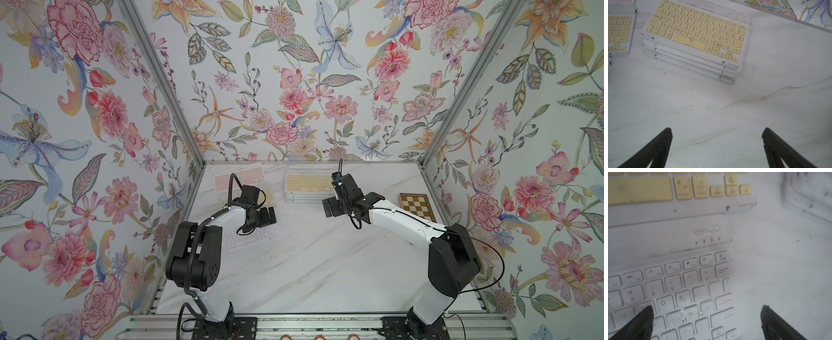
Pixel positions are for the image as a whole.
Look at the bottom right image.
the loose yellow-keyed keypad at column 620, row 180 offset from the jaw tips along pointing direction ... 40 millimetres.
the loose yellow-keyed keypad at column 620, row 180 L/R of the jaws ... Left.
